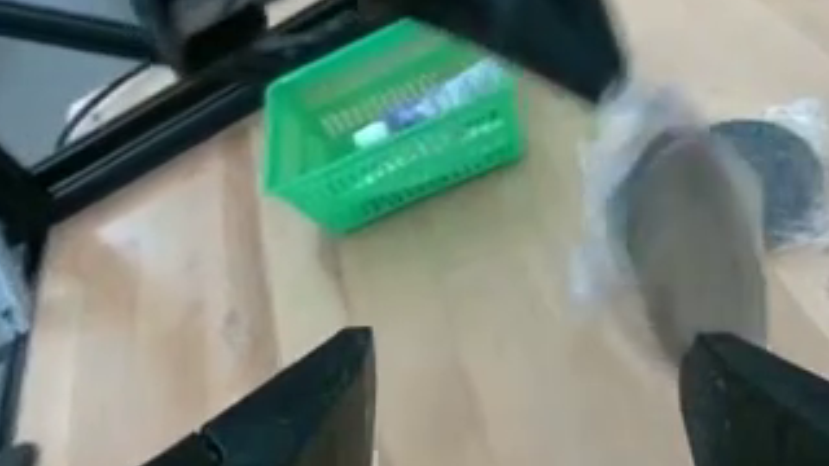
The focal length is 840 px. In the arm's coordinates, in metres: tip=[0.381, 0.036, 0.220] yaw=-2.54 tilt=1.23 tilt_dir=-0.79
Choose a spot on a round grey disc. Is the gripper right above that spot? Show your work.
Round grey disc: at (685, 239)
Where the gripper would land: below the picture
Offset right in the picture ≈ 0.017 m
Offset up in the picture ≈ 0.092 m
Picture right, in the arm's axes = (cos(yaw), sin(yaw)) = (cos(-2.54), sin(-2.54)) = (-0.824, -0.566)
Picture up, in the arm's axes = (-sin(yaw), cos(yaw)) = (0.566, -0.824)
Move = offset right · picture right + offset up · picture up = 0.017 · (-0.824, -0.566) + 0.092 · (0.566, -0.824) = (0.038, -0.085) m
New position = tip + move = (0.381, 0.036) + (0.038, -0.085) = (0.419, -0.049) m
Length of the move = √(0.038² + (-0.085)²) = 0.093 m
Lined up (within 0.02 m)? 0.093 ≥ 0.02, so no
